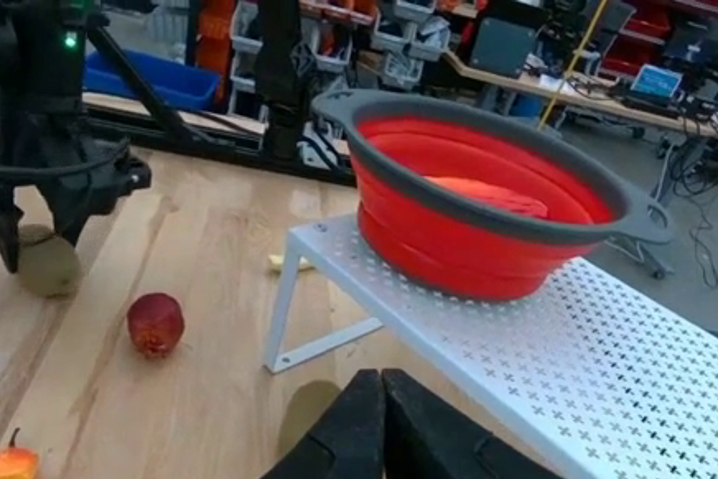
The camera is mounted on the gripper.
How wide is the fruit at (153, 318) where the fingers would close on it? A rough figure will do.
41 mm.
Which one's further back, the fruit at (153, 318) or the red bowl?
The fruit.
